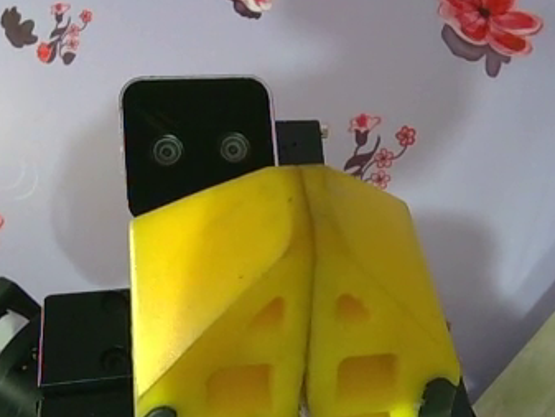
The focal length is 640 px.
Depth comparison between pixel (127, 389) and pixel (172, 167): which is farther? Pixel (172, 167)
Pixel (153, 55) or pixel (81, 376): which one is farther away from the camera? Pixel (153, 55)
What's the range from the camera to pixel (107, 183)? 68.2cm
